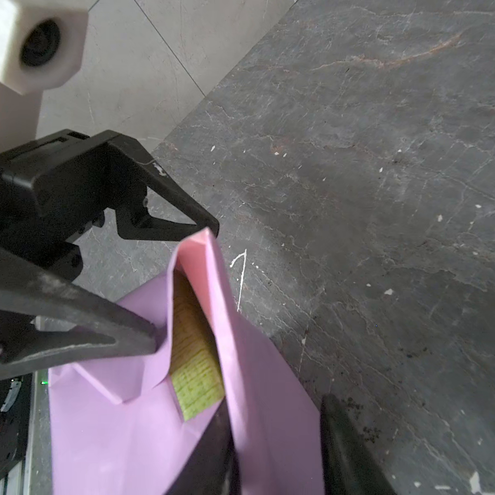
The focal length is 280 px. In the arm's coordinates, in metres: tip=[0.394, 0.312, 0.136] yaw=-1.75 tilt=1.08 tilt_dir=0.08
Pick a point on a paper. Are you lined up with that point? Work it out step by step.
Paper: at (123, 442)
Spot straight below the gripper: (278, 405)
Error right in the image: about -0.069 m
Error up in the image: about -0.010 m
Image right, in the arm's axes = (cos(yaw), sin(yaw)) = (cos(-1.75), sin(-1.75)) = (-0.178, -0.984)
Image up, in the arm's axes = (-sin(yaw), cos(yaw)) = (0.984, -0.178)
Move = error right * image right + error up * image up = -0.069 * (-0.178, -0.984) + (-0.010) * (0.984, -0.178) = (0.002, 0.070) m
Goal = tip + move = (0.394, 0.312) + (0.002, 0.070) = (0.396, 0.382) m
Length of the move = sqrt(0.002^2 + 0.070^2) = 0.070 m
Lined up (within 0.02 m)? 0.070 >= 0.02, so no
